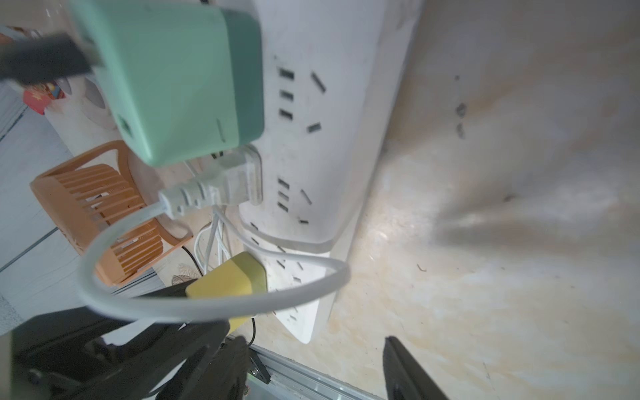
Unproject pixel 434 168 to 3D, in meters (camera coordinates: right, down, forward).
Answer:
(0.049, -0.015, 0.093)

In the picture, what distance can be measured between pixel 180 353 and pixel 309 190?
11.4cm

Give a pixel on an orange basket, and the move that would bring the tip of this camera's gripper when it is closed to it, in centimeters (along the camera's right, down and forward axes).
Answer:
(97, 215), offset (-22.2, -4.4, 13.1)

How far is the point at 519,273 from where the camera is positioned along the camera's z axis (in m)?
0.093

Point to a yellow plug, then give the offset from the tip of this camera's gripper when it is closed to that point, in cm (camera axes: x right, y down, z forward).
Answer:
(232,277), offset (-5.4, -1.0, 4.7)

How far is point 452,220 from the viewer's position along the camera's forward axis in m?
0.099

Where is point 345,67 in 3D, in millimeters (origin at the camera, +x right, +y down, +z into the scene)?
(8, -37, 64)

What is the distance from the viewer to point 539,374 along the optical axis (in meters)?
0.109

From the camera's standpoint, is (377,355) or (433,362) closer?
(433,362)

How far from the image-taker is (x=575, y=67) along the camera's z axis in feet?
0.201

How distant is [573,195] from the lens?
7.3cm

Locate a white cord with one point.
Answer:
(221, 186)

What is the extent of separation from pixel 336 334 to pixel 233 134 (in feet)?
0.612

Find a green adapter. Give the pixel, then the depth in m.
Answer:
[180,79], 0.065 m

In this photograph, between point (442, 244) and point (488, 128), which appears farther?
point (442, 244)

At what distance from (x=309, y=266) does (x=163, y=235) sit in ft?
0.810

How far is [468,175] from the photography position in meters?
0.087

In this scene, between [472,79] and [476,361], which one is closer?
[472,79]

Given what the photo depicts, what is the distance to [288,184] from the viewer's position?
10.0cm

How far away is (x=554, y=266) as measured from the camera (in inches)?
3.36

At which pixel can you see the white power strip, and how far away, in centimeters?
(322, 138), 7.8 centimeters

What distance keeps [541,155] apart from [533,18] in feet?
0.122
